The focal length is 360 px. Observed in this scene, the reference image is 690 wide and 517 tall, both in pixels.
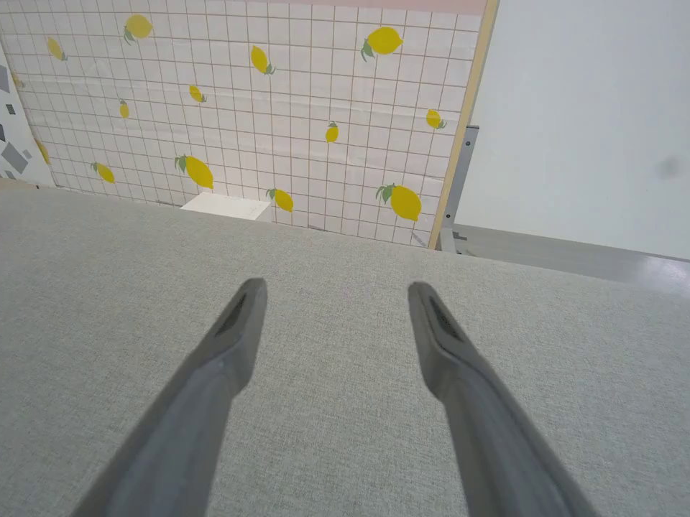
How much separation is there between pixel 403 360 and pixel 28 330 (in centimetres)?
30.7

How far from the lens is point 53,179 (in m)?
1.138

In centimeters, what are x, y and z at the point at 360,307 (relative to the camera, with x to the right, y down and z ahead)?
(1.4, 4.5, 32.9)

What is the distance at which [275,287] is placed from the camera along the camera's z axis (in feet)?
1.126

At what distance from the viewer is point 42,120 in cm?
101.2

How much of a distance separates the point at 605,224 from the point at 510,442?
3.958 feet

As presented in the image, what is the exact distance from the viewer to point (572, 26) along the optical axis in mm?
808

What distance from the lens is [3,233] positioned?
1.297 ft

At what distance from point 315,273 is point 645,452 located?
0.945 ft

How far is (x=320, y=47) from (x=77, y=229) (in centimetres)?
62.2

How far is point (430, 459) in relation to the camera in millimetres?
218

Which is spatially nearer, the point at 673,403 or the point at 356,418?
the point at 356,418

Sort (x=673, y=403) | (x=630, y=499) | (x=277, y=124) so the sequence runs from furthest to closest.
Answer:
(x=277, y=124), (x=673, y=403), (x=630, y=499)

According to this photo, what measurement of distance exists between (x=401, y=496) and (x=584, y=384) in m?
0.175

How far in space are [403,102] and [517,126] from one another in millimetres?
347

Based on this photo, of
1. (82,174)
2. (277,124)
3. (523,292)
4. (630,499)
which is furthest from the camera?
(82,174)

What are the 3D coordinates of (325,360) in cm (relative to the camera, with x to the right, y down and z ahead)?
(-1.5, 7.8, 27.4)

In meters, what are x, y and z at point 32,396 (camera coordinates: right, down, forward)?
(-0.216, 0.096, 0.228)

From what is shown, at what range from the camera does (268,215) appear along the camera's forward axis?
990 mm

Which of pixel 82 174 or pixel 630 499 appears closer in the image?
pixel 630 499

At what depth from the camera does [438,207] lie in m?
0.911

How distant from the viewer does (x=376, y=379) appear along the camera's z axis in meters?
0.263

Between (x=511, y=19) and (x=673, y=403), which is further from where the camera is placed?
(x=511, y=19)
